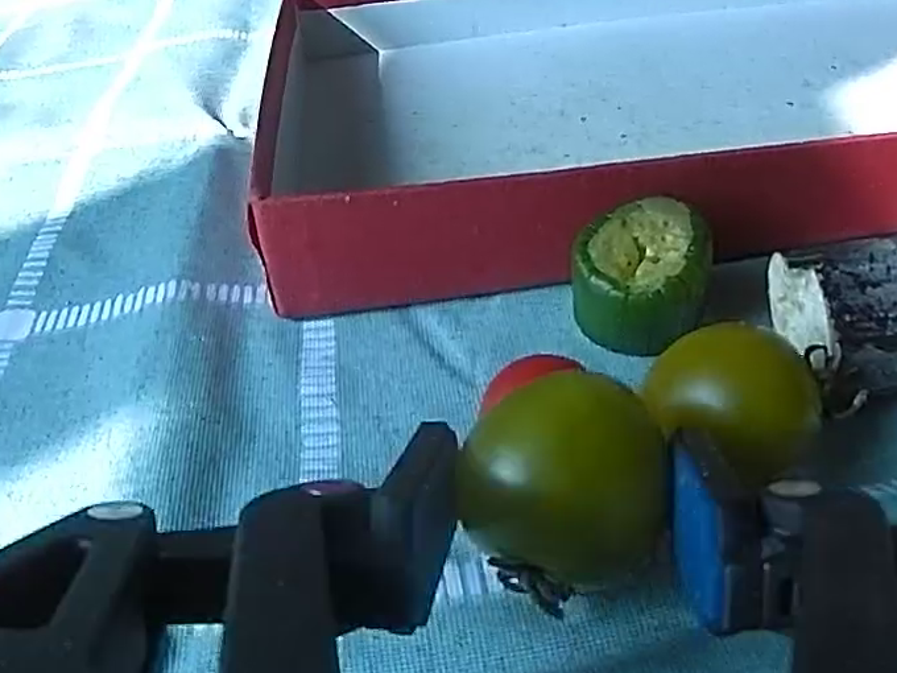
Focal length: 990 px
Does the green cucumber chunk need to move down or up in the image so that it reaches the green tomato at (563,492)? down
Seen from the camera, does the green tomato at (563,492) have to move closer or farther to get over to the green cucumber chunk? farther
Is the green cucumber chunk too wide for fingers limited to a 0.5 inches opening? yep
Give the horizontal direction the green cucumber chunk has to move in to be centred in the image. left
